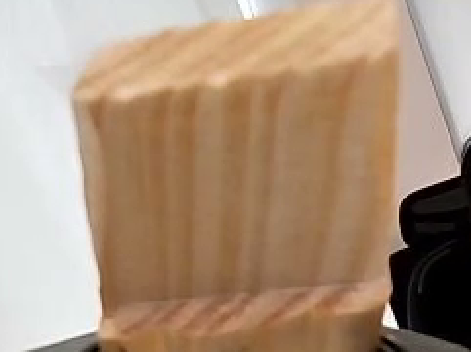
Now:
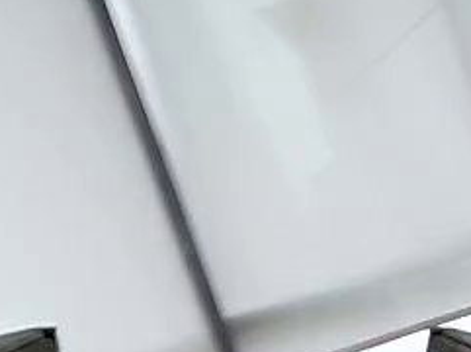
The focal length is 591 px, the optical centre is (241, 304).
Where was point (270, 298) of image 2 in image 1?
out of view
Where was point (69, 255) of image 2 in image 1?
out of view
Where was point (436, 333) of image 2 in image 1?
on the gripper
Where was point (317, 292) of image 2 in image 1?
out of view
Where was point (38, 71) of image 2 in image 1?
out of view
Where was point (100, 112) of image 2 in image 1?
out of view
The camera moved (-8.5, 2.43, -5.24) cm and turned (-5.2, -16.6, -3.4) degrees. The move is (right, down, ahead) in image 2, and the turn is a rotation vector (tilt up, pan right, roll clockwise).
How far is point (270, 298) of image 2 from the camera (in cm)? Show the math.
Match in image 1: out of view, so can't triangulate
Estimated depth ≈ 161.3 cm
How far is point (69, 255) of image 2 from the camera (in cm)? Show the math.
Match in image 1: out of view, so can't triangulate
Estimated depth ≈ 145.1 cm
